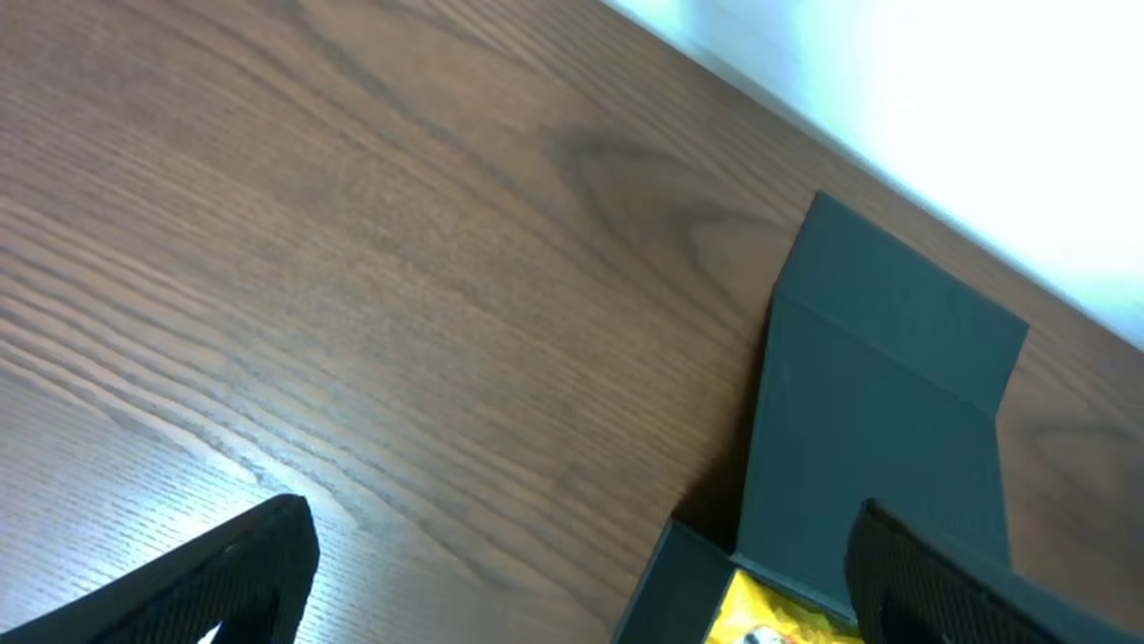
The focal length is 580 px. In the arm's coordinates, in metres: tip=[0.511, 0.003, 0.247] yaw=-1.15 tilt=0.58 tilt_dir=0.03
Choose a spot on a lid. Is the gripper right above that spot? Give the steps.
Lid: at (891, 346)
Spot straight below the gripper: (467, 410)
Offset right in the picture ≈ 0.290 m
Offset up in the picture ≈ 0.043 m
Picture right, in the arm's axes = (cos(yaw), sin(yaw)) = (cos(-1.15), sin(-1.15)) = (0.408, -0.913)
Picture up, in the arm's axes = (-sin(yaw), cos(yaw)) = (0.913, 0.408)
Move = offset right × picture right + offset up × picture up = 0.290 × (0.408, -0.913) + 0.043 × (0.913, 0.408) = (0.158, -0.247) m
Target = tip + move = (0.511, 0.003) + (0.158, -0.247) = (0.669, -0.244) m
Length of the move = √(0.158² + (-0.247)²) = 0.293 m
Lined up (within 0.02 m)? 0.293 ≥ 0.02, so no
